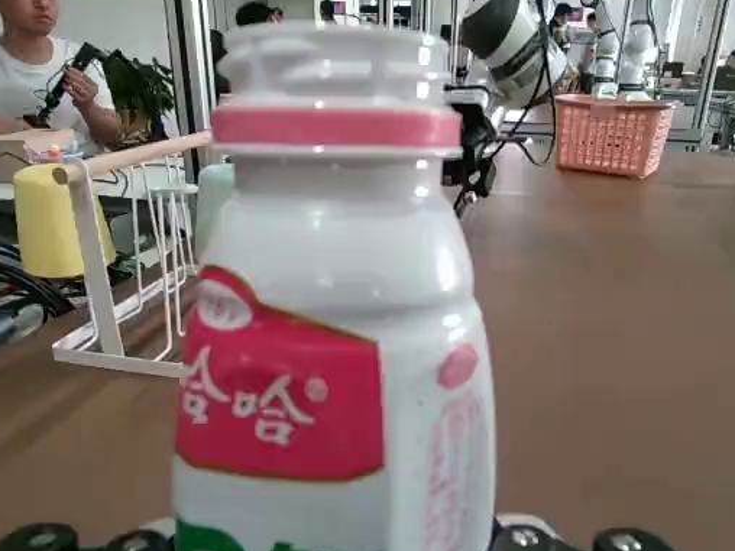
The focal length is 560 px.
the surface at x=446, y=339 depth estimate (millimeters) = 84
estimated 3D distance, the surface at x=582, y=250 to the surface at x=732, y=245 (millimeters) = 252
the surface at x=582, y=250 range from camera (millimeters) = 808
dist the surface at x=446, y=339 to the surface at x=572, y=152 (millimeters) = 1440
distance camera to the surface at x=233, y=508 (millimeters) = 83
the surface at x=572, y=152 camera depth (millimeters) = 1396
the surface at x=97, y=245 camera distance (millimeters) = 468
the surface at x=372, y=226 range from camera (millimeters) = 82
